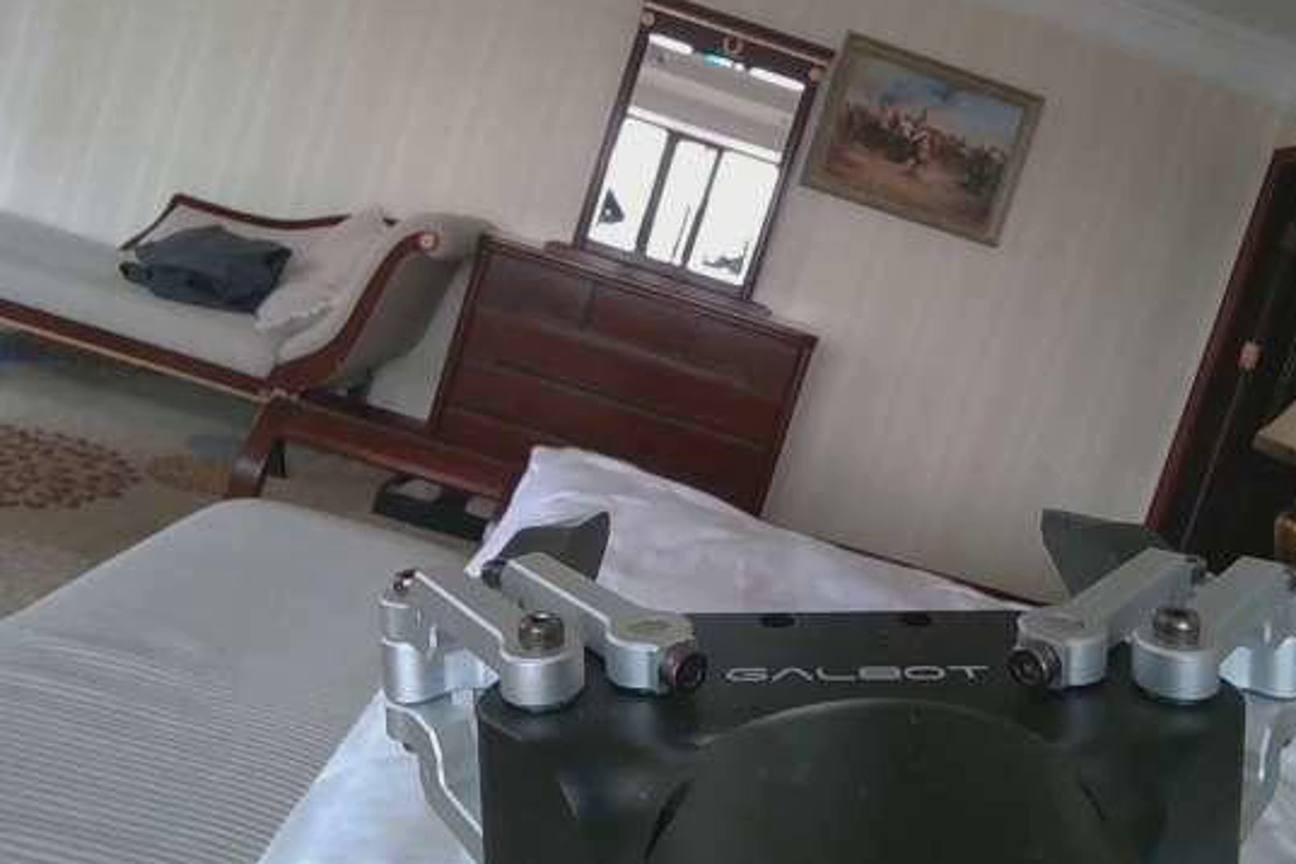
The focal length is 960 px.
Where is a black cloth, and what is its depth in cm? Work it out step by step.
Position in the image: (201, 264)
Endpoints: (197, 305), (213, 224)
Size in the image = √((213 - 197)² + (305 - 224)²) = 83 px
Real size ≈ 26.9 cm
Depth = focal length · real size / size in the image = 960 · 26.9 / 83 = 311.1 cm
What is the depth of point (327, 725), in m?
1.04
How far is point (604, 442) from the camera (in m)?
3.17
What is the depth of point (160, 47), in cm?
338.7
